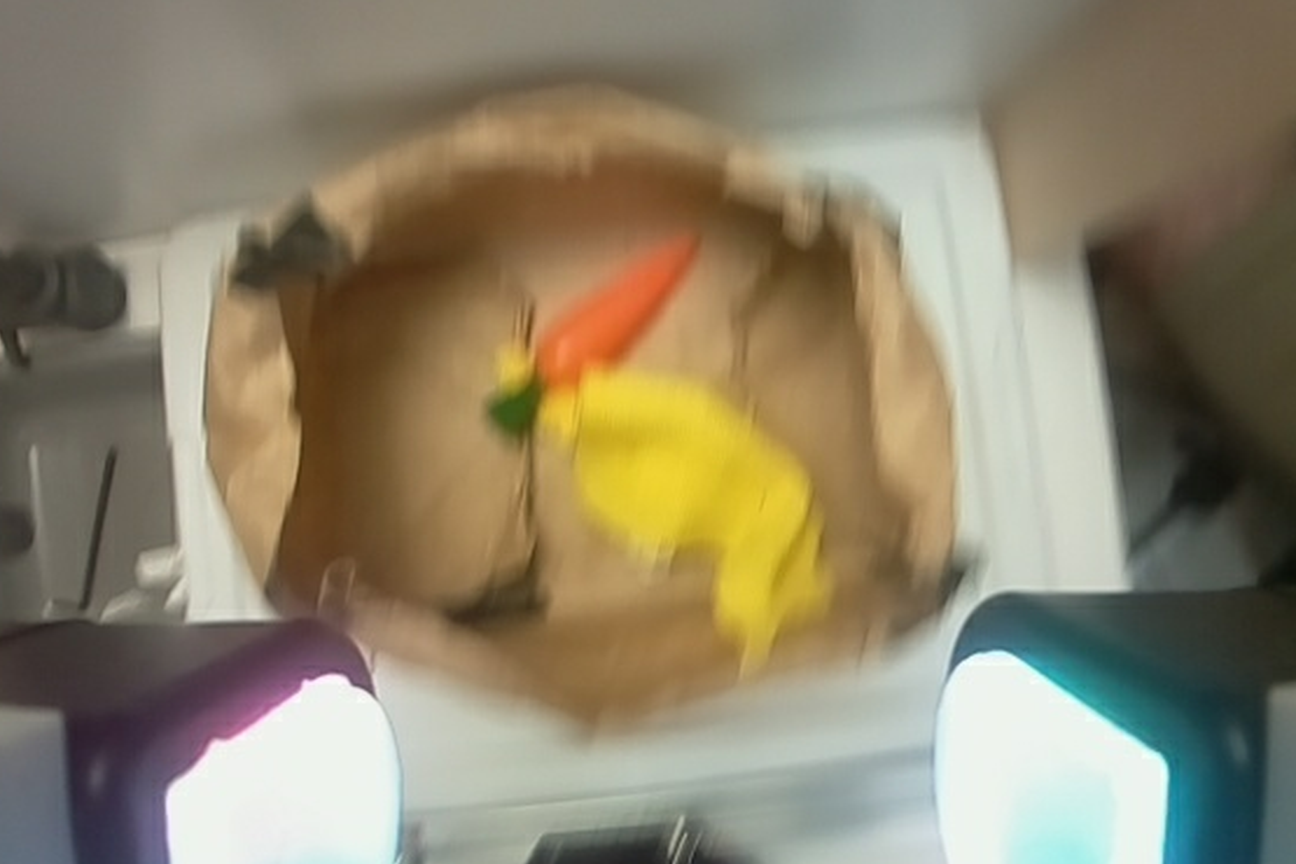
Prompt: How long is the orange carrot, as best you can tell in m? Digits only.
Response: 0.089

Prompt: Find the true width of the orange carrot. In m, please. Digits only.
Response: 0.030

